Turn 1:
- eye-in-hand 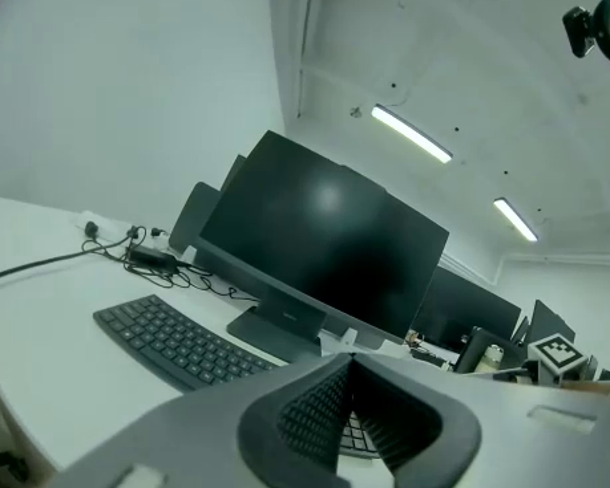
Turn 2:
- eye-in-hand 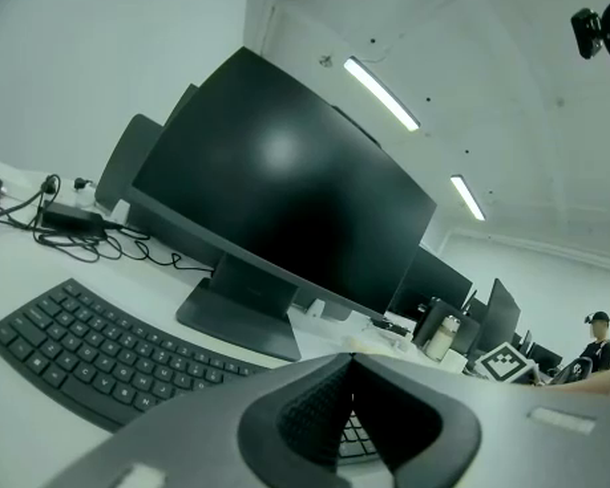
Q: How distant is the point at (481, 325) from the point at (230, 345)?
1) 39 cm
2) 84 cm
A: 2
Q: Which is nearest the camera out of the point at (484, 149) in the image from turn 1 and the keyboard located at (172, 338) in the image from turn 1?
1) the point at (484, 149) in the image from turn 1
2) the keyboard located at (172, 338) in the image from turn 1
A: 2
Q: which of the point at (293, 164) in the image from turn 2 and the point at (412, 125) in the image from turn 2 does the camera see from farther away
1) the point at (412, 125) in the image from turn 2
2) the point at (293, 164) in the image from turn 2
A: 1
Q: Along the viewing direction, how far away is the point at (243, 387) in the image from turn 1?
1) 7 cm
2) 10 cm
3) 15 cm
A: 1
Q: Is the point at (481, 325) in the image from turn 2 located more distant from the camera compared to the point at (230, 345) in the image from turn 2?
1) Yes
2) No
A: 1
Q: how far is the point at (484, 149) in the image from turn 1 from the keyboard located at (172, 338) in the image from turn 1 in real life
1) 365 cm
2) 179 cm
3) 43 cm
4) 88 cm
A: 1
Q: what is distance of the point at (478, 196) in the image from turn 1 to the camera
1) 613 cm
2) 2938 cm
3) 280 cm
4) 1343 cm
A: 3
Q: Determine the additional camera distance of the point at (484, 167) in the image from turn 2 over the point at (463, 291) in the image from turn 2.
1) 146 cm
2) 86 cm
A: 1
